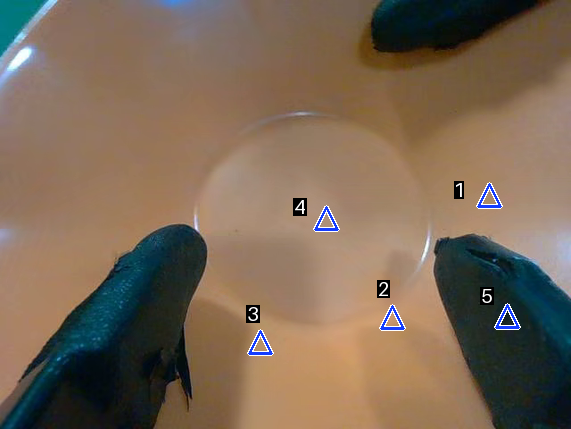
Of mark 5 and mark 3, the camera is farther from mark 3.
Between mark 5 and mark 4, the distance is 0.08 m.
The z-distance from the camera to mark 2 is 0.12 m.
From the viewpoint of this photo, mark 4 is 0.14 m away.
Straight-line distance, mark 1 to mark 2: 0.06 m.
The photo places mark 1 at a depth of 0.13 m.
